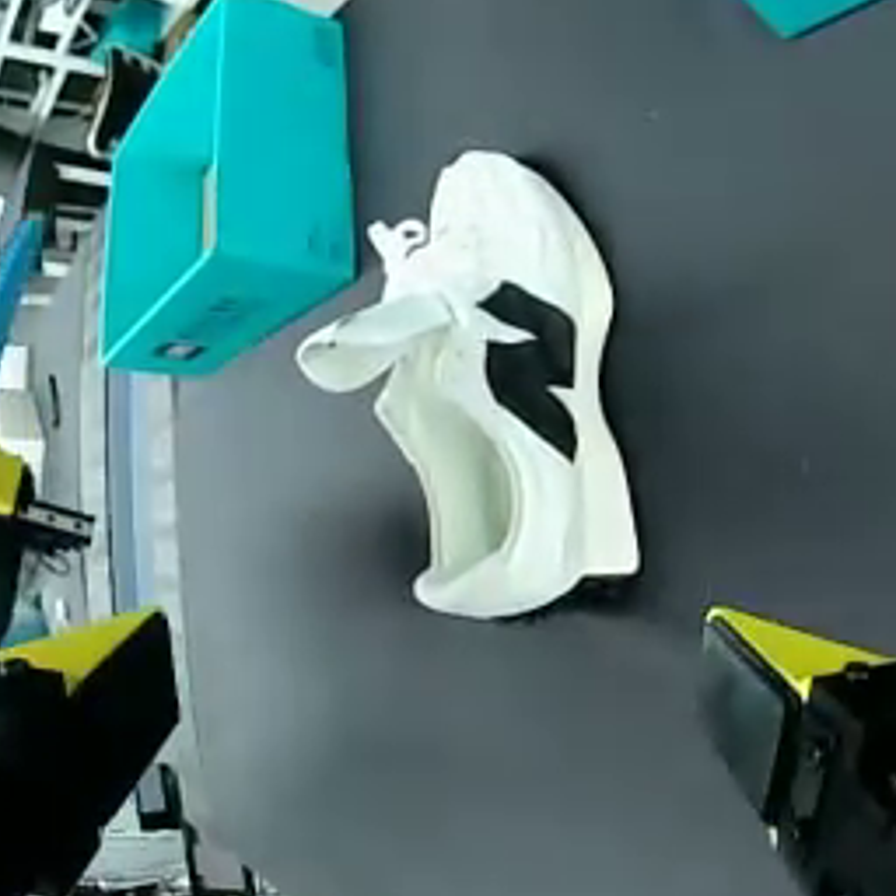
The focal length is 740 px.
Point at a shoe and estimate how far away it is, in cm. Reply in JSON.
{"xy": [481, 341], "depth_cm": 39.2}
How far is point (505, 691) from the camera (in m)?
0.464
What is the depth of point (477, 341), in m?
0.392
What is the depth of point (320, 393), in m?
0.678
